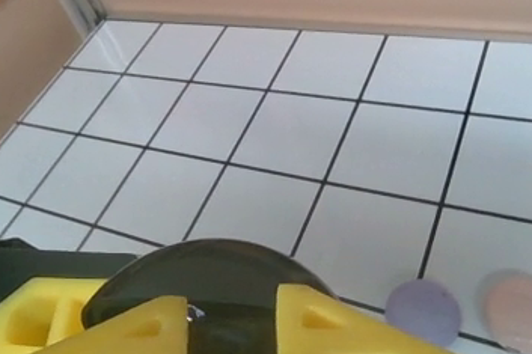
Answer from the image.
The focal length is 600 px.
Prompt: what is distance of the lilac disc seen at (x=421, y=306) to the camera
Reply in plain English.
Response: 399 mm.

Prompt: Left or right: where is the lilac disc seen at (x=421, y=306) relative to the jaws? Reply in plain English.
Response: Right, I think.

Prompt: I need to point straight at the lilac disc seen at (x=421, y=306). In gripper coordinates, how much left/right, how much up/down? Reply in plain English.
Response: The gripper should go 134 mm to the right and 225 mm down.

